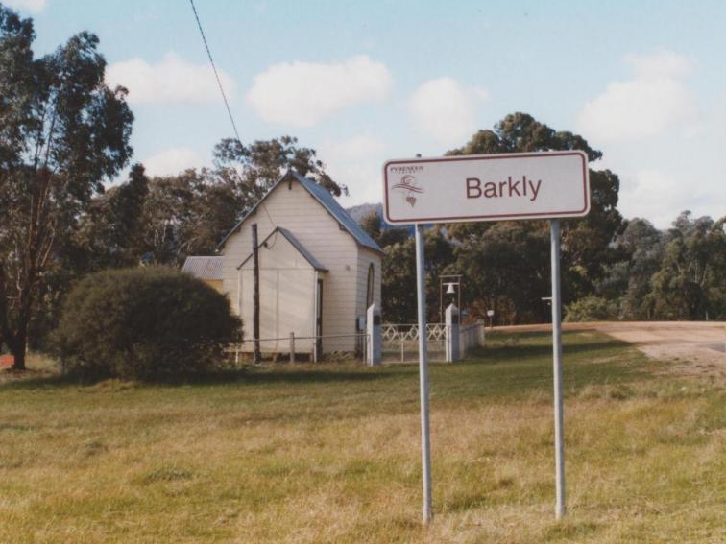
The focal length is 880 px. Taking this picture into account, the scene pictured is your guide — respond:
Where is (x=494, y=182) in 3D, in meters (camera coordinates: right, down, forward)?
(0.97, -0.66, 6.52)

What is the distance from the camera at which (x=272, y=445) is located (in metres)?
10.5

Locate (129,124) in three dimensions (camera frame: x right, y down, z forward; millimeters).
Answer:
(-7669, -4850, 28902)

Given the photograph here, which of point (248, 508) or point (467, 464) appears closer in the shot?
point (248, 508)

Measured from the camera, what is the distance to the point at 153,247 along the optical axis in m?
55.8

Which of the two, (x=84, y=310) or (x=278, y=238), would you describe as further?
(x=278, y=238)

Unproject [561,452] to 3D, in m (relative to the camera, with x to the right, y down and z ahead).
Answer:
(1.45, 1.32, 6.47)

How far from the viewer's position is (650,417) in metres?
11.1

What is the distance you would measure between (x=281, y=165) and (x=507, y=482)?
48998 mm

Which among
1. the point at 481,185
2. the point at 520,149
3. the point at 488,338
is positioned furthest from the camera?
the point at 520,149

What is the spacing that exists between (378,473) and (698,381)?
30.2ft

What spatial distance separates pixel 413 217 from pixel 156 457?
4956mm

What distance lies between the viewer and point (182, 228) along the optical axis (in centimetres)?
5656

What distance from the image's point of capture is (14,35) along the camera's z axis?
27339mm

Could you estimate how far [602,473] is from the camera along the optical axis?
796 cm

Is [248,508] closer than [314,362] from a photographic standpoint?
Yes

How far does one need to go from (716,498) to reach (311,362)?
2204 cm

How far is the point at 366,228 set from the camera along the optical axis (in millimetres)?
60115

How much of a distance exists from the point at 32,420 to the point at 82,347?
27.9 feet

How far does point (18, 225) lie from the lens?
28642 millimetres

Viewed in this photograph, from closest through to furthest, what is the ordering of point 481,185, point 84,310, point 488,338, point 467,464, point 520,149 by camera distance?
point 481,185 → point 467,464 → point 84,310 → point 488,338 → point 520,149

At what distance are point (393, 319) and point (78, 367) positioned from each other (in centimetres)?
2994

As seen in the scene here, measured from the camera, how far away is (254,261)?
95.4 feet
